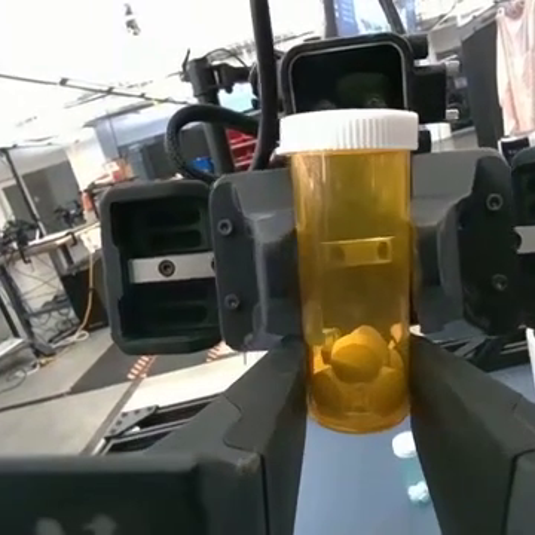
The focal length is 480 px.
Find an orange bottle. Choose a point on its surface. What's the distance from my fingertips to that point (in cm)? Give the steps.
Where the fingertips would meet: pixel (358, 356), depth ≈ 11.0 cm
Orange bottle: pixel (351, 275), depth ≈ 9.4 cm
Forward = object depth − fingertip depth = 9.4 − 11.0 = -1.6 cm
Right of the fingertips ≈ -0.3 cm
Down from the fingertips ≈ -1.8 cm
Distance = √(forward² + right² + down²) = √((-1.6)² + (-0.3)² + (-1.8)²) = 2.4 cm
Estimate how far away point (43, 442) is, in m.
2.451
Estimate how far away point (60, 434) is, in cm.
248.8
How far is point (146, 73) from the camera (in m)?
4.380
